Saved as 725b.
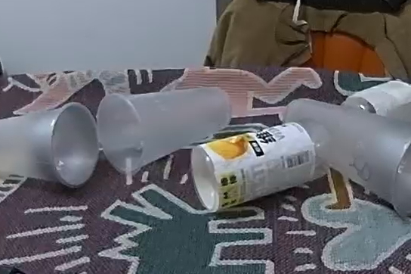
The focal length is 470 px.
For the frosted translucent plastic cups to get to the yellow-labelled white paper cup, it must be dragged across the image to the right.
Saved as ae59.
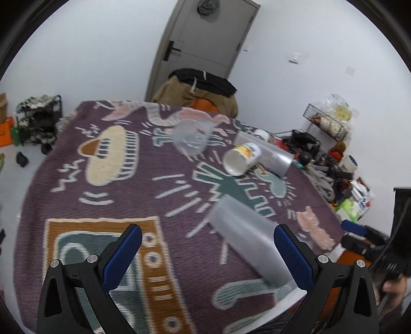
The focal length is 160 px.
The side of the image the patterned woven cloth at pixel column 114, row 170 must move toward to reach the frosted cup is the right.
